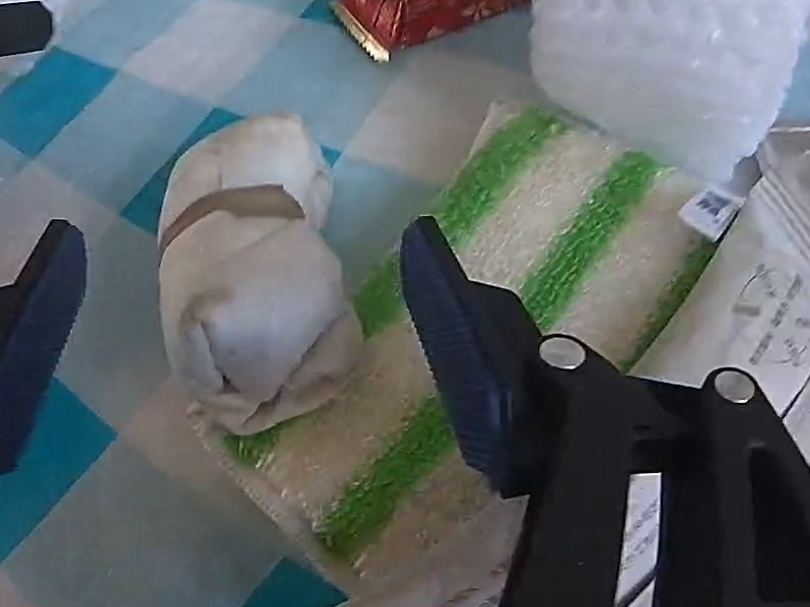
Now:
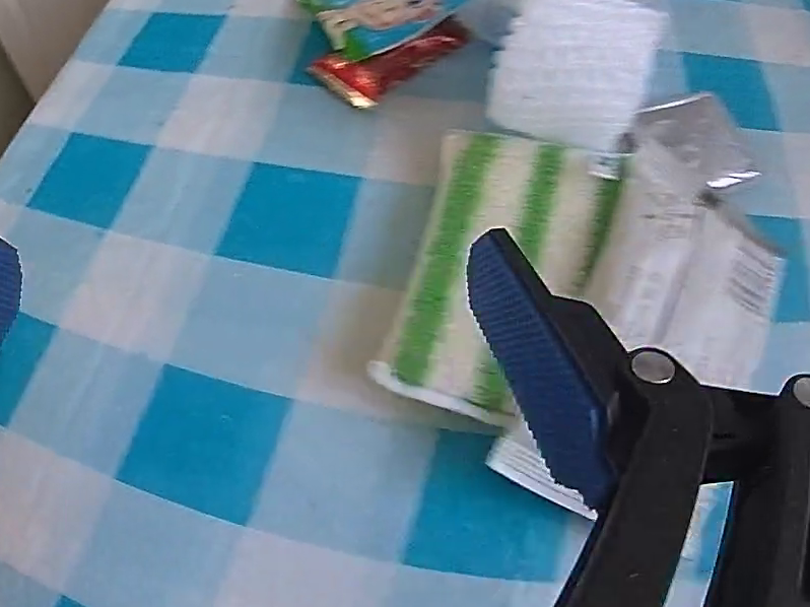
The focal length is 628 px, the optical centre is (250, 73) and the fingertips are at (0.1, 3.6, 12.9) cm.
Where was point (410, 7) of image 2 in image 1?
out of view
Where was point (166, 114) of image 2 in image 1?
[151, 37]
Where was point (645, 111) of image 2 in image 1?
[788, 130]
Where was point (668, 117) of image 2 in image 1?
out of view
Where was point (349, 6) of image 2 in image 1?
out of view
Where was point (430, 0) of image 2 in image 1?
out of view
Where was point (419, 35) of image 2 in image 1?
out of view
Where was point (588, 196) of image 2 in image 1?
[666, 256]
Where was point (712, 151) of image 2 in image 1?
out of view
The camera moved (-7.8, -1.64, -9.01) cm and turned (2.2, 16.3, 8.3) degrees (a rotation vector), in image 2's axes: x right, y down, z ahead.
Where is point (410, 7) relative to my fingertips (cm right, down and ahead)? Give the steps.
In image 1: out of view, so can't triangulate
Depth by eye ≈ 32.3 cm
Right of the camera ≈ 8.5 cm
Down from the camera ≈ -3.5 cm
Offset = (right, down, depth) − fingertips = (8.5, -3.5, 32.3) − (0.1, 3.6, 12.9) = (8.4, -7.1, 19.4) cm
Would the fingertips close on that exact spot? no
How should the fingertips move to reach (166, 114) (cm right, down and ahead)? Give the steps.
In image 1: (151, 37)
Lens distortion: small
Corrected for the turn = (151, 37) rotated by (-2.2, -16.3, -8.3) degrees = (-48, 89)
Parallax in x = -48 − 166 = -214 px
Pixels from centre = -48 − 250 = -298 px
Depth = (focal length × move right − pixels from centre × move ahead) / parallax = (628 × (-7.8) − (-298) × (-9.01)) / (-214) = (-4898.4 − 2684.98) / (-214) = -7583.38 / (-214) = 35.4 cm
Right of the camera = (x − centre x) × depth / focal length = (166 − 250) × 35.4 / 628 = -4.7 cm
Down from the camera = (y − centre y) × depth / focal length = (114 − 73) × 35.4 / 628 = 2.3 cm
Offset = (right, down, depth) − fingertips = (-4.7, 2.3, 35.4) − (0.1, 3.6, 12.9) = (-4.8, -1.3, 22.5) cm
Would the fingertips close on that exact spot? no
